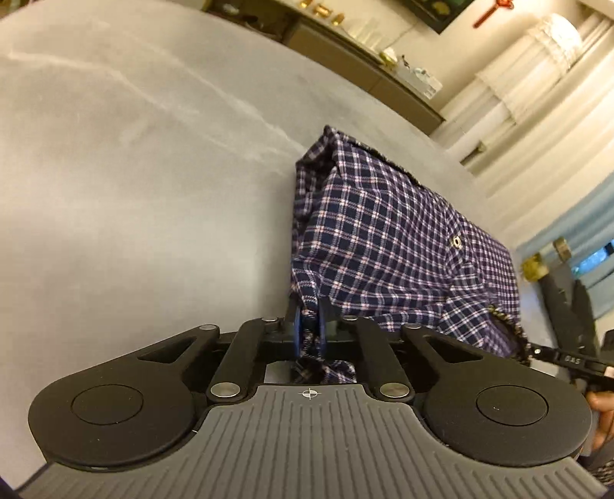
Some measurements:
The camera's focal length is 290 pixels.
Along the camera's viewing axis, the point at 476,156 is 74.4 in out.
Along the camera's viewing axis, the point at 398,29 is 59.8 in out.
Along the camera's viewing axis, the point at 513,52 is 50.7 in out.
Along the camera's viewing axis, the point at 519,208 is 60.8 in out.
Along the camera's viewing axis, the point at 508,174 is 64.7 in out.
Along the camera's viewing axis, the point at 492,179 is 69.2 in out.
